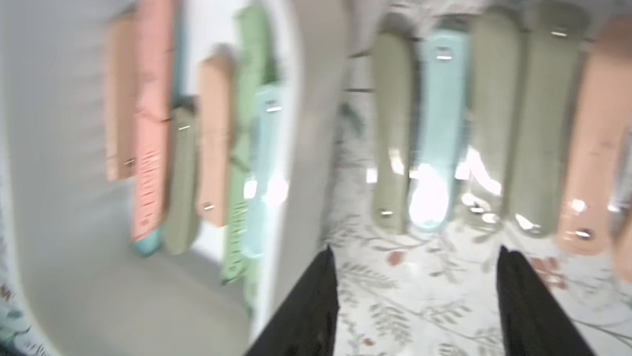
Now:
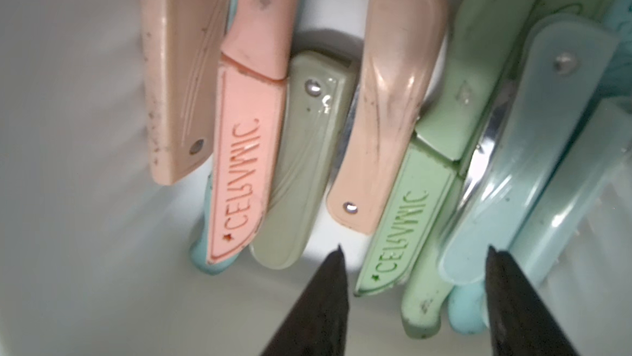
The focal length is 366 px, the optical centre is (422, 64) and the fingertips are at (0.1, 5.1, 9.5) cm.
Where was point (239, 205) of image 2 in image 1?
[148, 199]
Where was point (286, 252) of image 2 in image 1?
[178, 241]
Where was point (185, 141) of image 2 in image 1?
[124, 157]
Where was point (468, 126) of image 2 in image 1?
[251, 147]
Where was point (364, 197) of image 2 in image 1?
[214, 198]
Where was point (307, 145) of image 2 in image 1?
[181, 161]
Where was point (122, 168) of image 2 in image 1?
[90, 168]
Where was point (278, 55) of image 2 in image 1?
[161, 107]
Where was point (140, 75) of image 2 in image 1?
[101, 118]
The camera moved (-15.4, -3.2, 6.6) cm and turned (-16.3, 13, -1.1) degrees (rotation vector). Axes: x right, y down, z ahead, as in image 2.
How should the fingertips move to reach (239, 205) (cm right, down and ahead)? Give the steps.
Same point in image 1: (148, 199)
Lens distortion: small
Without the rotation = (148, 199) rotated by (16.3, -13, 1.1) degrees = (14, 99)
Disparity in x = 14 - 239 = -225 px
Pixels from centre = 14 - 422 = -408 px
Depth = (focal length * move right - pixels from centre * move ahead) / disparity = (366 * (-15.4) - (-408) * 6.6) / (-225) = (-5636.4 - (-2692.8)) / (-225) = -2943.6 / (-225) = 13.1 cm
Right of the camera ~ -6.6 cm
Down from the camera ~ 4.7 cm
Offset = (right, down, depth) - fingertips = (-6.6, 4.7, 13.1) - (0.1, 5.1, 9.5) = (-6.7, -0.4, 3.6) cm
Between the fingers? no
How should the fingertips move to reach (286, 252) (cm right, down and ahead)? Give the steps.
Same point in image 1: (178, 241)
Lens distortion: small
Without the rotation = (178, 241) rotated by (16.3, -13, 1.1) degrees = (66, 141)
Disparity in x = 66 - 286 = -220 px
Pixels from centre = 66 - 422 = -356 px
Depth = (focal length * move right - pixels from centre * move ahead) / disparity = (366 * (-15.4) - (-356) * 6.6) / (-220) = (-5636.4 - (-2349.6)) / (-220) = -3286.8 / (-220) = 14.9 cm
Right of the camera ~ -5.6 cm
Down from the camera ~ 7.2 cm
Offset = (right, down, depth) - fingertips = (-5.6, 7.2, 14.9) - (0.1, 5.1, 9.5) = (-5.7, 2.1, 5.4) cm
Between the fingers? no
